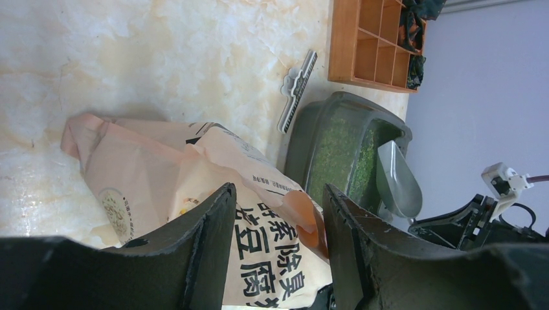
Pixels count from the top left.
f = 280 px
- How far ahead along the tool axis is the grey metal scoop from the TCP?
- 0.192 m from the fingertips.
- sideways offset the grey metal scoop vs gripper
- 0.214 m to the right.
